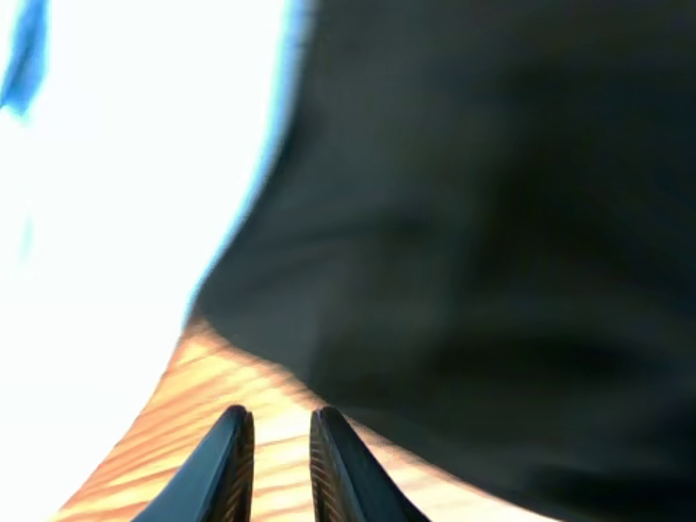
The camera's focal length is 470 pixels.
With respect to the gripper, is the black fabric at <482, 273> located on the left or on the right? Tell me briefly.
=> My answer: right.
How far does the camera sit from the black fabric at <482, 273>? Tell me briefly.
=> It's about 13.0 centimetres away.
